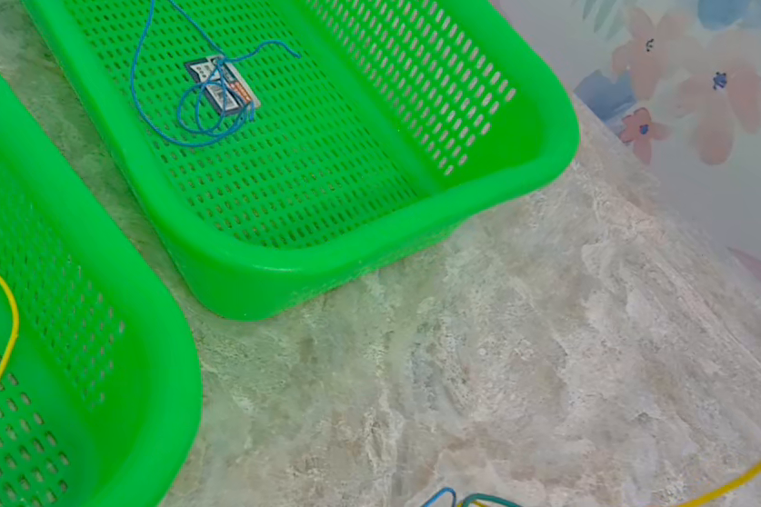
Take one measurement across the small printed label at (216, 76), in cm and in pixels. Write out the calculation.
Actual span ≈ 5.1 cm
Opposite edges: (201, 58), (244, 110)
Span in pixels = √((244 − 201)² + (110 − 58)²) = 67 px
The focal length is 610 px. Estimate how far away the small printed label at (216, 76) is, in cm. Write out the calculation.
Distance = focal length × actual span / span in pixels = 610 × 5.1 / 67 = 46.4 cm
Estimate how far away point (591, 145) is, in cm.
50.7
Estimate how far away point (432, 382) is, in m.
0.355
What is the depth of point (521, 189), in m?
0.315
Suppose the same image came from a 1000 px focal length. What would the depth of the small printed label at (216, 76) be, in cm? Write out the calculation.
Distance = focal length × actual span / span in pixels = 1000 × 5.1 / 67 = 76.1 cm
